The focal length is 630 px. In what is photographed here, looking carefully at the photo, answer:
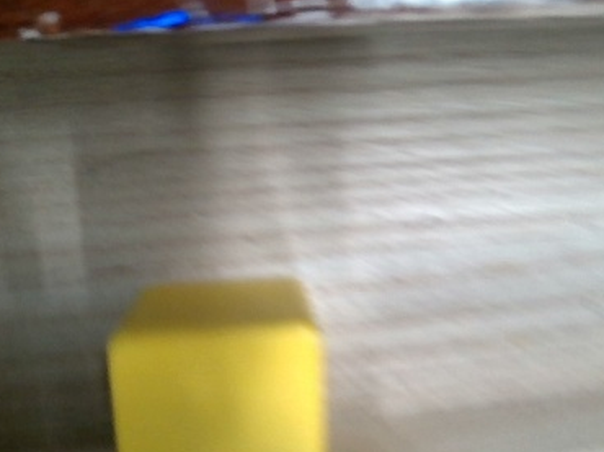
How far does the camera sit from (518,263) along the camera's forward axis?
0.646 ft

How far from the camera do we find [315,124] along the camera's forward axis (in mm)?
184

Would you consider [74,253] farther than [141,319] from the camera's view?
Yes

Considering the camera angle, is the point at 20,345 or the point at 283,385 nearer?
the point at 283,385

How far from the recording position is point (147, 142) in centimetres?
18.0

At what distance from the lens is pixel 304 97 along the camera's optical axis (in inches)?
7.20

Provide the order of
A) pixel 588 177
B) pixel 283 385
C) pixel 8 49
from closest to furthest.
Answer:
pixel 283 385 → pixel 8 49 → pixel 588 177

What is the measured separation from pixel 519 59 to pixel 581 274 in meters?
0.07

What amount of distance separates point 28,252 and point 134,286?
3.1cm

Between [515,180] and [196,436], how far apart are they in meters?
0.12

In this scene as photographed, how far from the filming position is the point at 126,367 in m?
0.14

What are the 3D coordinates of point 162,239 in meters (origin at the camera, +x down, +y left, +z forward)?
(0.004, 0.041, 0.185)

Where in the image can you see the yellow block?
(216, 400)

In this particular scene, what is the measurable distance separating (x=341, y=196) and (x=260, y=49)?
0.156 ft

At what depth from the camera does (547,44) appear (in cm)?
18.7

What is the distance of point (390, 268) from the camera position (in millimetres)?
193

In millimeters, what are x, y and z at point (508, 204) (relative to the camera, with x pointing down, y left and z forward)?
(-6, -63, 194)

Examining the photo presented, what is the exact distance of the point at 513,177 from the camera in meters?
0.19
